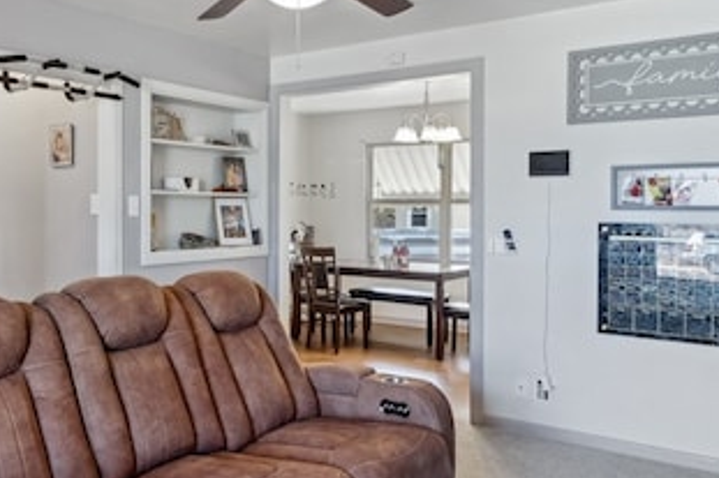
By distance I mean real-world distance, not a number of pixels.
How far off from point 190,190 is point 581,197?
2.51 meters

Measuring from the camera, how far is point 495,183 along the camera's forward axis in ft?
15.7

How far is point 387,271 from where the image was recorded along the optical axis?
23.0 ft

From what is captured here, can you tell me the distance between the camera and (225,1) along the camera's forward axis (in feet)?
9.28

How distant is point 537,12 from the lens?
454cm

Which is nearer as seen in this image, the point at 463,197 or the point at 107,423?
the point at 107,423

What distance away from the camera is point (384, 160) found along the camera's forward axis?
897 centimetres

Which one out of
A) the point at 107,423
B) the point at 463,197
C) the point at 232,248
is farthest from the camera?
the point at 463,197

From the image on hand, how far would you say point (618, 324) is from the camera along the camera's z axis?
14.7 feet

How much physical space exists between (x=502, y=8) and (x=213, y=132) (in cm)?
225

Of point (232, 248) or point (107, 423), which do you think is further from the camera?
point (232, 248)

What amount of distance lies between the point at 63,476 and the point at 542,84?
365 centimetres

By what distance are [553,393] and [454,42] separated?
229 centimetres

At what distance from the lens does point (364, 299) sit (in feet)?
24.0

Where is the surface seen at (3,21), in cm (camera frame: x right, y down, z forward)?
(-187, -115, 343)

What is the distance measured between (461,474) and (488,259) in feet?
4.73

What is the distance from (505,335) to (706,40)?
6.54 feet

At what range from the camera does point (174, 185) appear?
16.0 ft

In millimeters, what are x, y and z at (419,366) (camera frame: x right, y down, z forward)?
(465, 1083, 6375)

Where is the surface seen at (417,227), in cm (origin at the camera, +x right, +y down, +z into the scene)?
(63, -15, 882)

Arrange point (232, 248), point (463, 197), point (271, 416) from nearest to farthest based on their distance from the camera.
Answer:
point (271, 416) < point (232, 248) < point (463, 197)

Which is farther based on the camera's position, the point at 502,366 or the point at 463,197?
the point at 463,197

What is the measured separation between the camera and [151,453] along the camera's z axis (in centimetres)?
240
